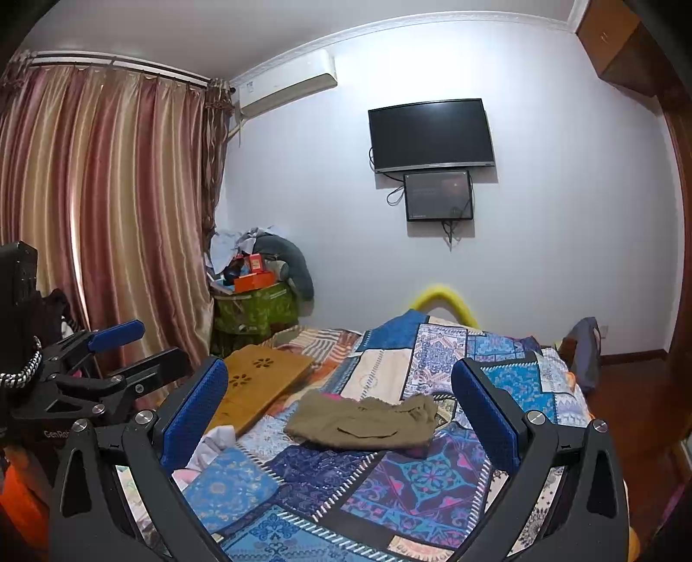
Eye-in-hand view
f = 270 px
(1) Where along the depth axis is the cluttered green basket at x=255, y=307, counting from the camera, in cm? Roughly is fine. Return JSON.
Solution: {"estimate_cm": 164}
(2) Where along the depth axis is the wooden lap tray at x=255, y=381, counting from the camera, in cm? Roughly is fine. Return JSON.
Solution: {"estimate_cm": 83}
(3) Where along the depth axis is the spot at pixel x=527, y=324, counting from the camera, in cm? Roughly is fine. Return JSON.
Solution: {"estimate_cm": 138}
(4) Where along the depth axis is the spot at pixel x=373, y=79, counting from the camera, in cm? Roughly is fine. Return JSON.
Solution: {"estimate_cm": 142}
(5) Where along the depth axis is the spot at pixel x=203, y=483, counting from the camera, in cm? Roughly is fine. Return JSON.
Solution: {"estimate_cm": 35}
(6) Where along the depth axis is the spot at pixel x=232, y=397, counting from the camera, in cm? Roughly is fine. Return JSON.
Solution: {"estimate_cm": 74}
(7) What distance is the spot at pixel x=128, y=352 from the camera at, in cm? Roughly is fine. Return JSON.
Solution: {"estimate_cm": 117}
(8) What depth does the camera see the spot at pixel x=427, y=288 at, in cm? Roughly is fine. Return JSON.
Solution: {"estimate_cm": 162}
